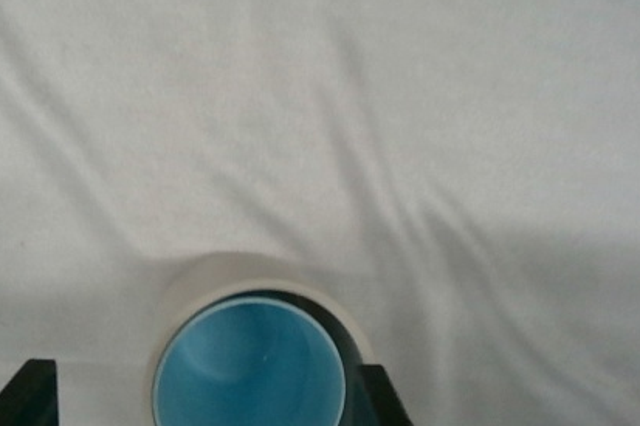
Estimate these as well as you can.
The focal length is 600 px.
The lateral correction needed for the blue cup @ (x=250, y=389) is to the right.
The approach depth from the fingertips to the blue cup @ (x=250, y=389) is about 13 cm.
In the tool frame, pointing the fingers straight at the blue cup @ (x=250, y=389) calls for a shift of 1 cm to the right and 6 cm down.
